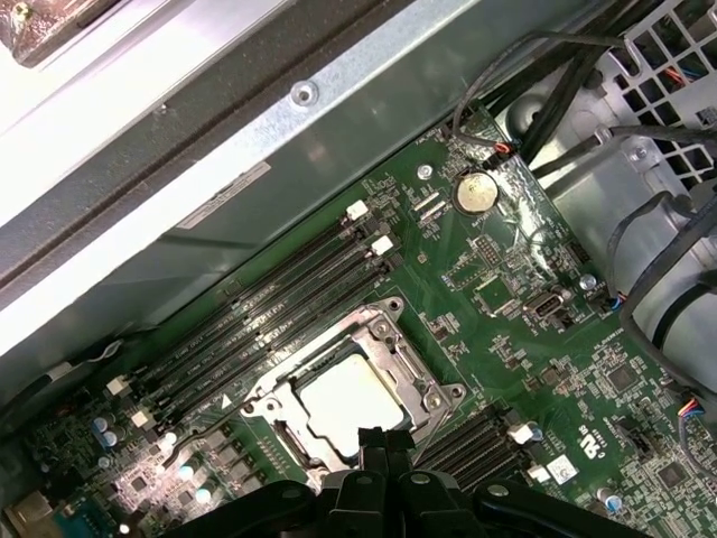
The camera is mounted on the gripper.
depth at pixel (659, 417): 0.228 metres
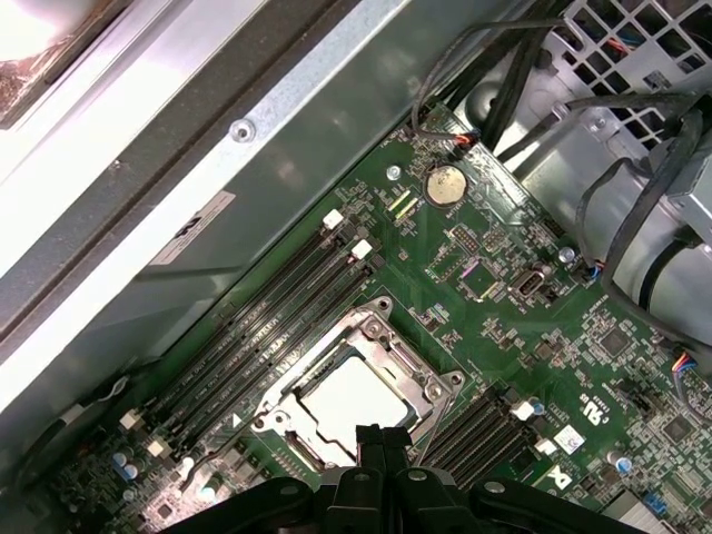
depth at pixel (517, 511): 0.092 metres
